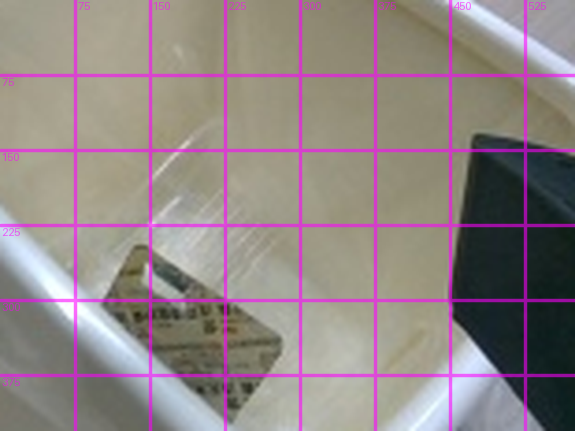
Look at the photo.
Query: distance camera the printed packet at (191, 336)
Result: 266mm, roughly.
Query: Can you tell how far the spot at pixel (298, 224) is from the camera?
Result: Maybe 327mm.
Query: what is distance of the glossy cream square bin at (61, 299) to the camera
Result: Around 147mm.
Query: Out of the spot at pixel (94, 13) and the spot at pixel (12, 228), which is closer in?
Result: The nearer one is the spot at pixel (12, 228).
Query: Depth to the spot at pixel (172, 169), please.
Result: Maybe 328mm.
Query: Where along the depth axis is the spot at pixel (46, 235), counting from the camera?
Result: Depth: 302mm.
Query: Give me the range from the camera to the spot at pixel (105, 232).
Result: The camera is 316mm from the spot at pixel (105, 232).
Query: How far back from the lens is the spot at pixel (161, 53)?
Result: Approximately 292mm.
